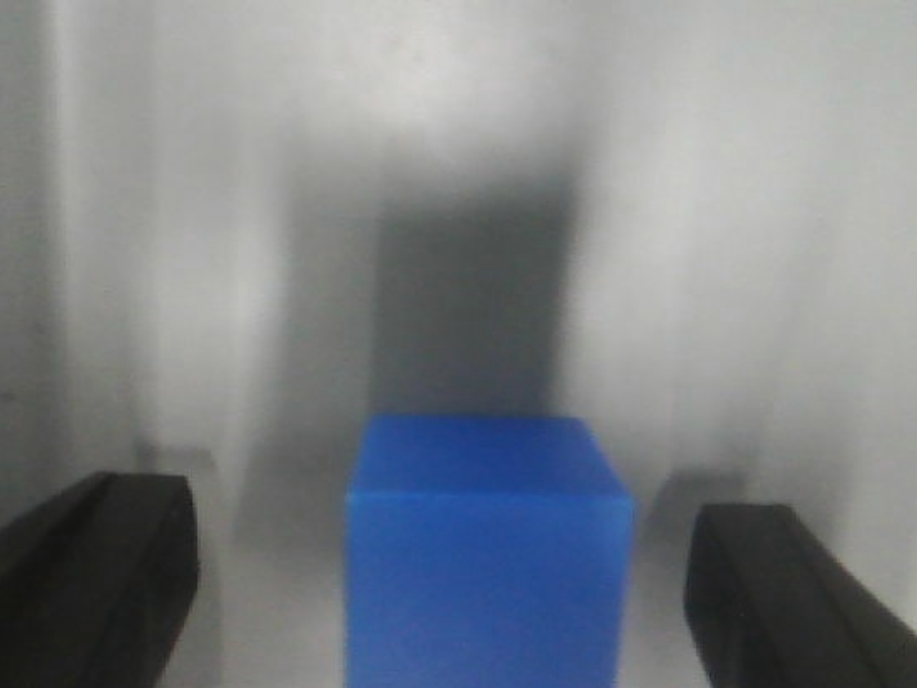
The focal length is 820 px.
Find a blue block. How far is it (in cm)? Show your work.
Position in the image: (491, 523)
Edges: (346, 577), (622, 581)
Size in pixels = sqrt((622 - 346)^2 + (581 - 577)^2) = 276 px
Physical size ≈ 3.3 cm
Distance = focal length * physical size / size in pixels = 820 * 3.3 / 276 = 9.8 cm
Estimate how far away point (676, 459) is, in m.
0.138
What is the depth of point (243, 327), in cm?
13.0
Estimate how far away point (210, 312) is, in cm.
12.9
